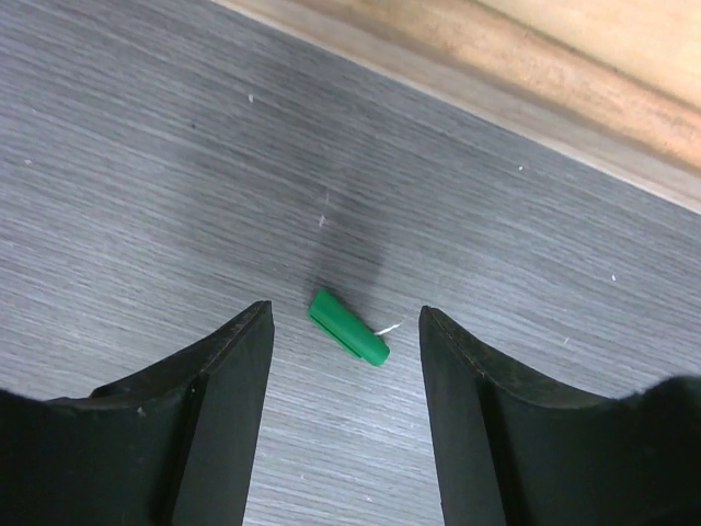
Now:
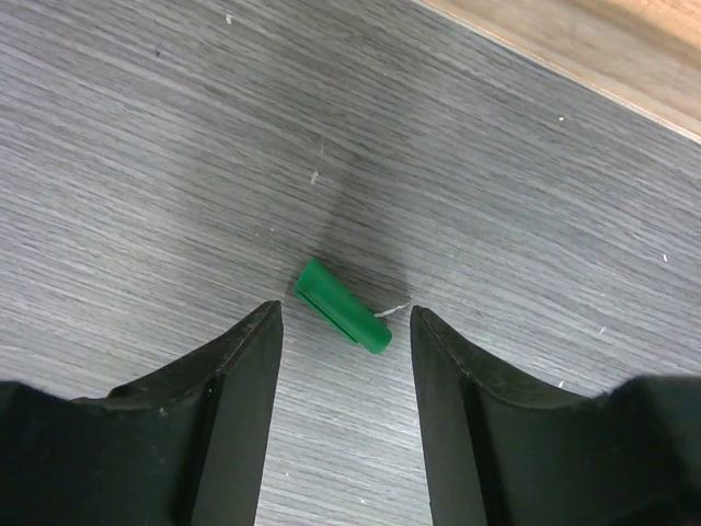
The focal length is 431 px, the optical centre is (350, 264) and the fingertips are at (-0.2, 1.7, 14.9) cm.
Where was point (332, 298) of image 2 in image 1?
[339, 320]
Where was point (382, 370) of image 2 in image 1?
[382, 381]
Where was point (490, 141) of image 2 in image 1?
[464, 188]
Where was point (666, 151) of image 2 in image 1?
[607, 191]
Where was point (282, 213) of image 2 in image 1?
[295, 250]
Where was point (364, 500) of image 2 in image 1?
[369, 497]
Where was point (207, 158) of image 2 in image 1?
[233, 208]
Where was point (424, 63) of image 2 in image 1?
[408, 127]
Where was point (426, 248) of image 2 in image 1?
[416, 276]
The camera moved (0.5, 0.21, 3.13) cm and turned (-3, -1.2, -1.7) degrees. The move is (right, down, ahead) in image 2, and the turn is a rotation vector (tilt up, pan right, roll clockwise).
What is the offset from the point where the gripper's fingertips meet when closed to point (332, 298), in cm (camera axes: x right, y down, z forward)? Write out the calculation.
Same point in image 1: (339, 320)
Lens distortion: small
Without the rotation = (339, 320) rotated by (3, 1.2, 1.7) degrees = (347, 297)
Disparity in x = 347 − 332 = 15 px
Pixels from centre = 347 − 350 = -3 px
Depth = (focal length × move right − pixels from centre × move ahead) / disparity = (431 × 0.5 − (-3) × 3.13) / 15 = (215.5 − (-9.39)) / 15 = 224.89 / 15 = 15.0 cm
Right of the camera = (x − centre x) × depth / focal length = (332 − 350) × 15.0 / 431 = -0.6 cm
Down from the camera = (y − centre y) × depth / focal length = (298 − 264) × 15.0 / 431 = 1.2 cm
Offset = (right, down, depth) − fingertips = (-0.6, 1.2, 15.0) − (-0.2, 1.7, 14.9) = (-0.4, -0.5, 0.1) cm
Between the fingers? yes
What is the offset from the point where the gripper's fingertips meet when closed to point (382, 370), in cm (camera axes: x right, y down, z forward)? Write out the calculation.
Same point in image 1: (382, 381)
Lens distortion: small
Without the rotation = (382, 381) rotated by (3, 1.2, 1.7) degrees = (388, 358)
Disparity in y = 358 − 370 = -12 px
Pixels from centre = 358 − 264 = 94 px
Depth = (focal length × move down − pixels from centre × move ahead) / disparity = (431 × 0.21 − 94 × 3.13) / (-12) = (90.51 − 294.22) / (-12) = -203.71 / (-12) = 17.0 cm
Right of the camera = (x − centre x) × depth / focal length = (382 − 350) × 17.0 / 431 = 1.3 cm
Down from the camera = (y − centre y) × depth / focal length = (370 − 264) × 17.0 / 431 = 4.2 cm
Offset = (right, down, depth) − fingertips = (1.3, 4.2, 17.0) − (-0.2, 1.7, 14.9) = (1.5, 2.5, 2.1) cm
Between the fingers? no
